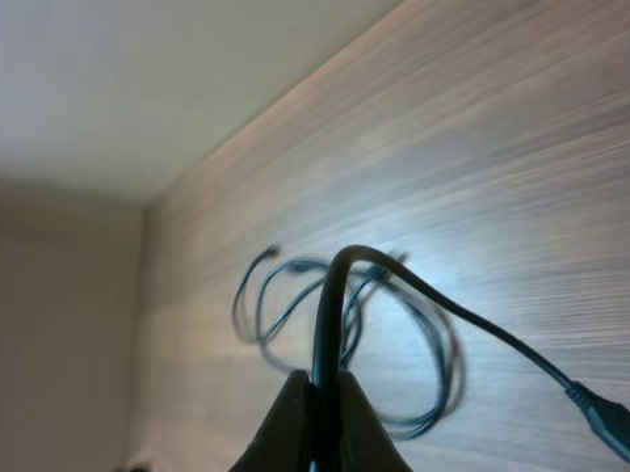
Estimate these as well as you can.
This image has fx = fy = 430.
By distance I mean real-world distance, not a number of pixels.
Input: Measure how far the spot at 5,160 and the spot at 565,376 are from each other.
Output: 99cm
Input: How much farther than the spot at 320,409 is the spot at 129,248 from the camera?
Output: 97cm
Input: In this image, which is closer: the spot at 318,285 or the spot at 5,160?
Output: the spot at 318,285
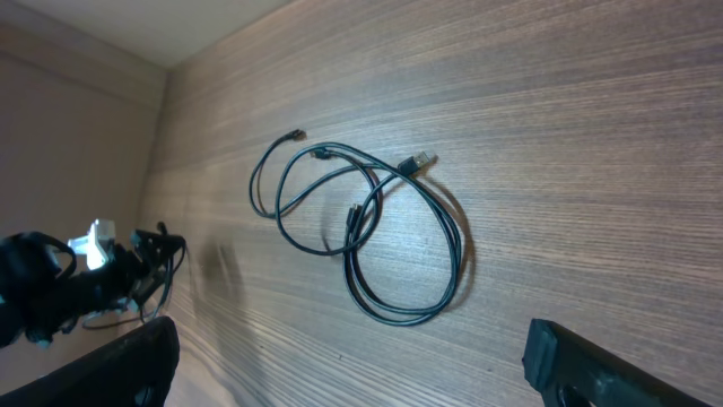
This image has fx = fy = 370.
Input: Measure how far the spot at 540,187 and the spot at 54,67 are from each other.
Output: 97cm
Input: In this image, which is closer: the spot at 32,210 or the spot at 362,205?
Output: the spot at 362,205
